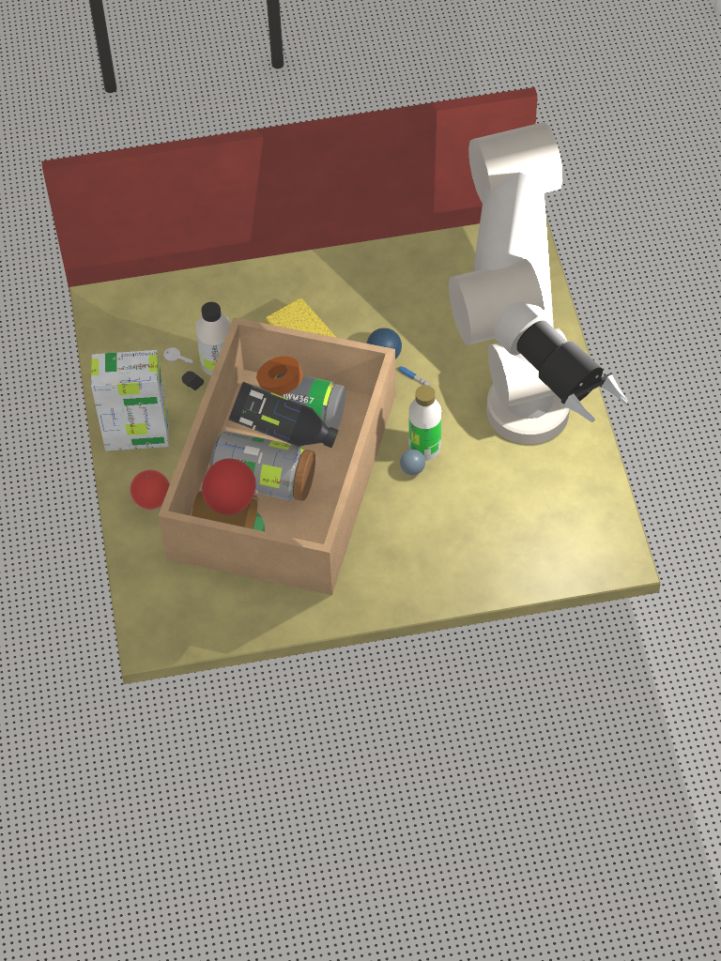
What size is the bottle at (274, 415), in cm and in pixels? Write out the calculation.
Actual size ≈ 16.0 cm
Endpoints: (236, 400), (335, 439)
Size in the image = sqrt((335 - 236)^2 + (439 - 400)^2) = 106 px
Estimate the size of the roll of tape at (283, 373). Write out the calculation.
Actual size ≈ 6.6 cm
Endpoints: (260, 385), (299, 366)
Size in the image = sqrt((299 - 260)^2 + (385 - 366)^2) = 43 px
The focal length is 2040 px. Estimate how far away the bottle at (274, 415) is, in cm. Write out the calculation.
Distance from the camera = focal length * actual size / size in the image = 2040 * 16.0 / 106 = 307.9 cm
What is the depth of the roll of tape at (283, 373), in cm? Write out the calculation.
Distance from the camera = focal length * actual size / size in the image = 2040 * 6.6 / 43 = 313.1 cm
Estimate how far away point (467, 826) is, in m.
3.574
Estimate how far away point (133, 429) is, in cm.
315.2
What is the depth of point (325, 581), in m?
3.012
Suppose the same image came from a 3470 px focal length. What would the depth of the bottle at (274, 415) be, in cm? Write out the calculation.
Distance from the camera = focal length * actual size / size in the image = 3470 * 16.0 / 106 = 523.8 cm
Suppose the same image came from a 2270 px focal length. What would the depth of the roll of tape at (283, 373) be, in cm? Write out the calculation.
Distance from the camera = focal length * actual size / size in the image = 2270 * 6.6 / 43 = 348.4 cm
